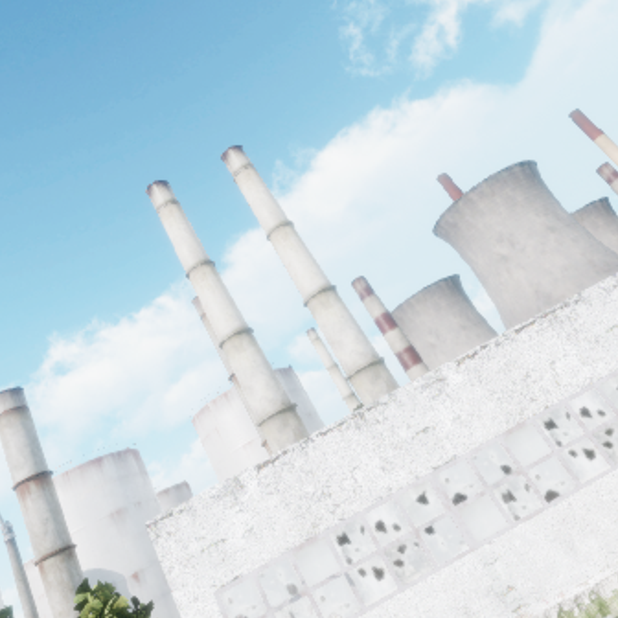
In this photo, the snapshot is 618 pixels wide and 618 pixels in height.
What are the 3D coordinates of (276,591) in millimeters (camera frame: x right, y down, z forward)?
(-2239, 16206, 36237)

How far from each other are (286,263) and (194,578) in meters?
28.2

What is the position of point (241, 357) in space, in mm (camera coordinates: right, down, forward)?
(-4964, 3312, 41538)

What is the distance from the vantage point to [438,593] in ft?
65.4

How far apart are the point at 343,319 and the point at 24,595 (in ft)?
101

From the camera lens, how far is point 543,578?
66.7 feet

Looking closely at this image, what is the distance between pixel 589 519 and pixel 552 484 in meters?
6.94

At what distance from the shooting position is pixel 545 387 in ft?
73.3

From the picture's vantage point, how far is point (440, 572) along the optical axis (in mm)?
20146

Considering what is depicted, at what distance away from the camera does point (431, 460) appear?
21.2m

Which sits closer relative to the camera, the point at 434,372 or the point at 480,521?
the point at 434,372

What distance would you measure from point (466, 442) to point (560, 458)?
9.65ft

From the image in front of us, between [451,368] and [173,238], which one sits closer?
[451,368]

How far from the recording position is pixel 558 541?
2070 cm

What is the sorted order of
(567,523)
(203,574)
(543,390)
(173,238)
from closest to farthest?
(203,574) → (567,523) → (543,390) → (173,238)

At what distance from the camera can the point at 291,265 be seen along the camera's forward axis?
44539 millimetres

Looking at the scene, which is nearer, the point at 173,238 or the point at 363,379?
the point at 363,379

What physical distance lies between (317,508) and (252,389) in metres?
20.9

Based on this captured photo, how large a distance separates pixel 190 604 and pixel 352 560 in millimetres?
8850

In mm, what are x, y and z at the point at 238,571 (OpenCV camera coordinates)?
(-2445, 8294, 19684)

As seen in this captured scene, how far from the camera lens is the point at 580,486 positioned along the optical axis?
21.3 meters

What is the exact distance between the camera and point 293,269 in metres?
44.5

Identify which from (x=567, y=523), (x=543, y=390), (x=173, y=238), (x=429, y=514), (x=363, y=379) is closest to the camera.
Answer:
(x=567, y=523)
